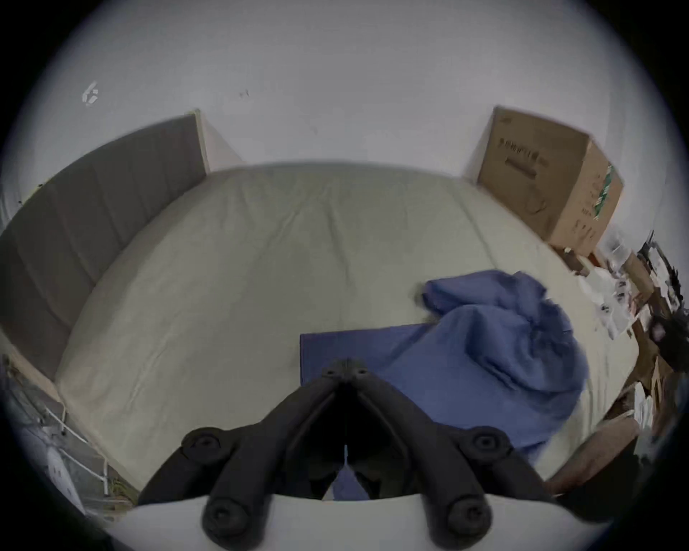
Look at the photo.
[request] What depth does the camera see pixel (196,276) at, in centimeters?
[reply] ~32.3 cm
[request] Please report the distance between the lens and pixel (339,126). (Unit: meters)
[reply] ~0.786 m
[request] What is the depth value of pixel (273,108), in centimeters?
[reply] ~69.7 cm
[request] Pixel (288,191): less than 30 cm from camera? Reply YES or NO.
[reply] NO
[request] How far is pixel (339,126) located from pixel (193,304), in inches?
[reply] ~36.6 in
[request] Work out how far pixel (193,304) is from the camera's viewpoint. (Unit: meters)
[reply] ~0.278 m
